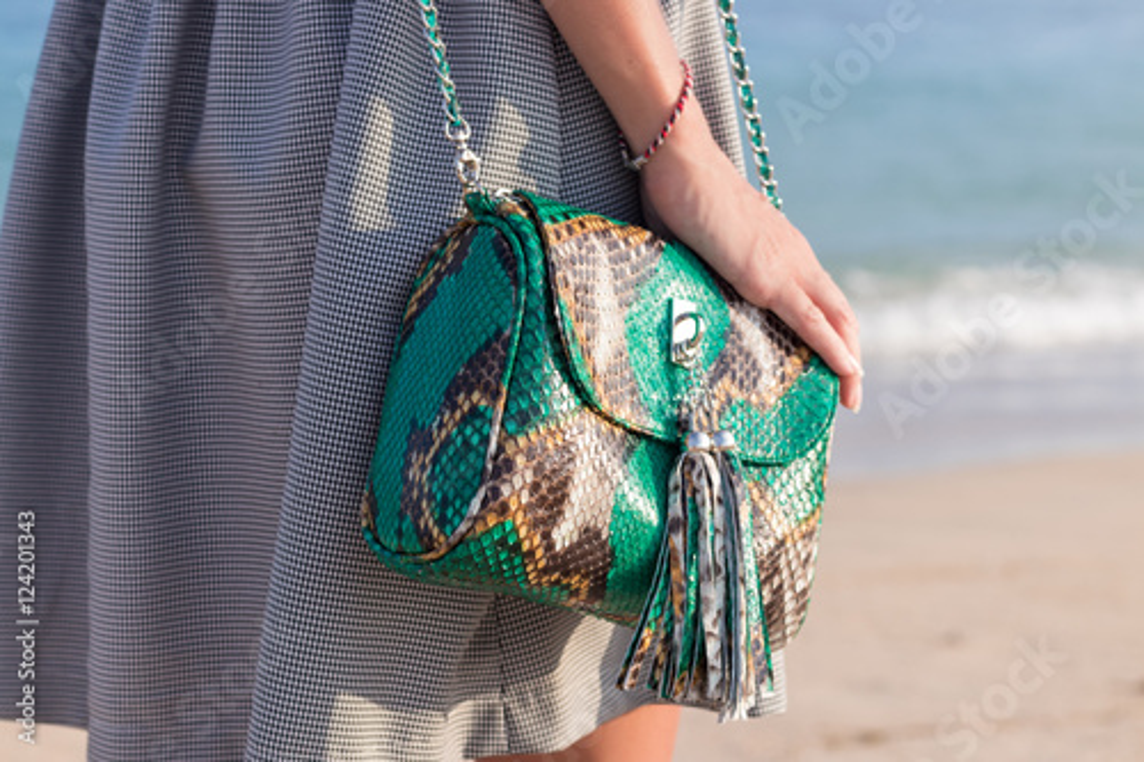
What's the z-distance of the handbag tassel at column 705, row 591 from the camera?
88.8 cm
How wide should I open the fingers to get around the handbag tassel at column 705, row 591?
5.5 cm
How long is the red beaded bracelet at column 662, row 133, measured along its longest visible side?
6.3 cm
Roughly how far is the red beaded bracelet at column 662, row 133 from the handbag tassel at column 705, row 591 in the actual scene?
24.0 cm
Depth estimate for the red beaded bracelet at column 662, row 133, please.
93.5 cm
